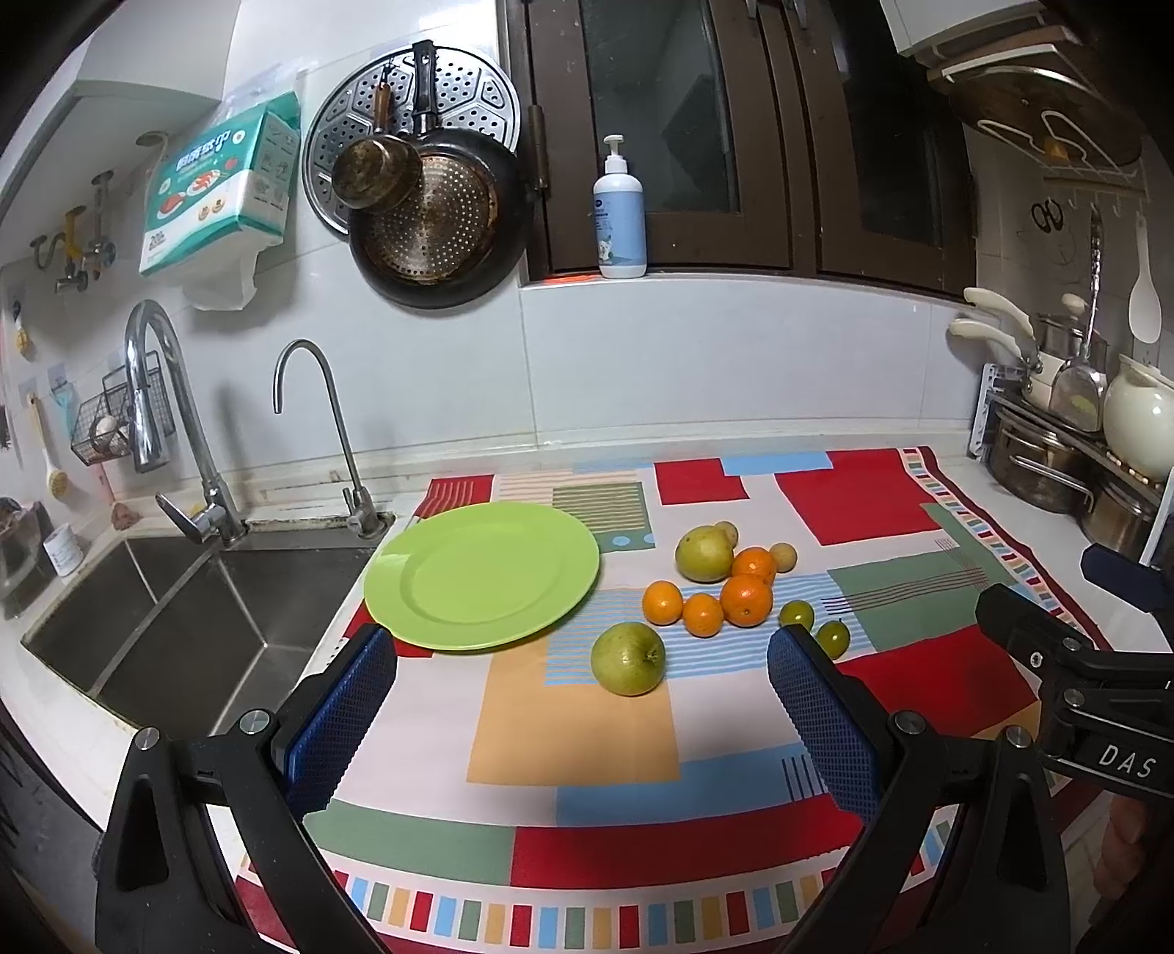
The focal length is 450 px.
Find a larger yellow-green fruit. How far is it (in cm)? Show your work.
Position in the image: (703, 551)
Edges: (675, 554), (733, 554)
Apparent size = 733 - 675 = 58 px
Physical size ≈ 5.0 cm
Depth = focal length × physical size / apparent size = 450 × 5.0 / 58 = 38.8 cm
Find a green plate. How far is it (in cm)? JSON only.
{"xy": [483, 574], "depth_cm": 41.5}
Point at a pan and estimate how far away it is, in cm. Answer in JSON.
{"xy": [446, 246], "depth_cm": 43.0}
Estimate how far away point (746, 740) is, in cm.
24.1
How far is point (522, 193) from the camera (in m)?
0.42
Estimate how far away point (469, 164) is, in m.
0.38
